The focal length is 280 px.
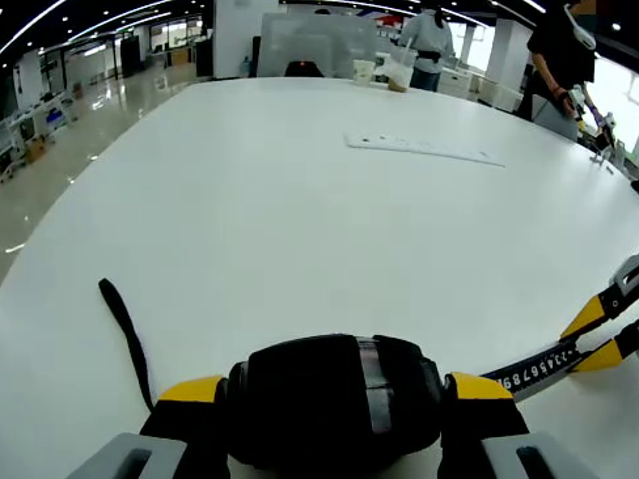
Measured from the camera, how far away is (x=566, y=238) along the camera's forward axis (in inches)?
10.80

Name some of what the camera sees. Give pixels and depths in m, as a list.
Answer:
- case (329, 410): 0.066 m

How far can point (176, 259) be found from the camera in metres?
0.216

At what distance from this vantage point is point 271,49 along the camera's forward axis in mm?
874

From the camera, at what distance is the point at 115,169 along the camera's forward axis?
34.2cm

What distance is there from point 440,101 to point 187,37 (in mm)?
5458

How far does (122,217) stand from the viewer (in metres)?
0.255

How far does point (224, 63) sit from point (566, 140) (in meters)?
5.321

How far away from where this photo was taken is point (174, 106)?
585 mm

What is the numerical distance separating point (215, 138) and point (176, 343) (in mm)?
347

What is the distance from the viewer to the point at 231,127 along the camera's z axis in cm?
44.5

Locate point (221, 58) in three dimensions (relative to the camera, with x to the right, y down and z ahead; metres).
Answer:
(-1.892, -3.393, 4.149)

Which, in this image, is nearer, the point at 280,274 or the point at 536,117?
the point at 280,274

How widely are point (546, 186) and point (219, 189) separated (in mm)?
560

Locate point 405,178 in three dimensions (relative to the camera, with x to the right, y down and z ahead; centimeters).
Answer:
(10.8, -7.9, 33.6)

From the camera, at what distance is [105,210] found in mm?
266

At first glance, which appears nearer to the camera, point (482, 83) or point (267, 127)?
point (267, 127)
